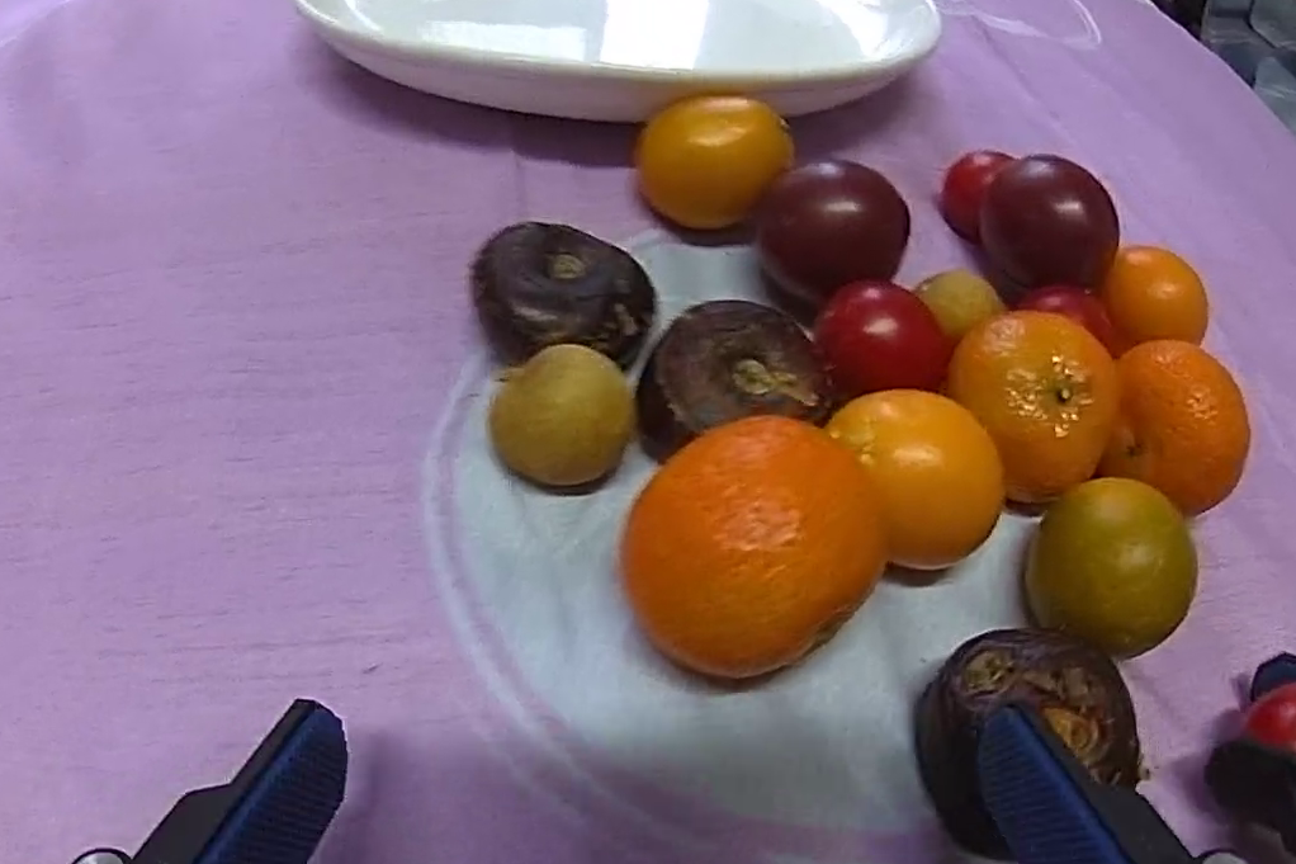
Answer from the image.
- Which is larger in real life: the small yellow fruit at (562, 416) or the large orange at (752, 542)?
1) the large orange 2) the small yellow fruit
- 1) the large orange
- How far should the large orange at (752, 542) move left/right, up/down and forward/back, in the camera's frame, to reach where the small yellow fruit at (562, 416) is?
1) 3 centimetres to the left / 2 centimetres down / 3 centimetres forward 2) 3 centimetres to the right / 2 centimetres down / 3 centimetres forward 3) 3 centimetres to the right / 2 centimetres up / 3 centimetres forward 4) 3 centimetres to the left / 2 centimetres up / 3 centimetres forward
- 4) 3 centimetres to the left / 2 centimetres up / 3 centimetres forward
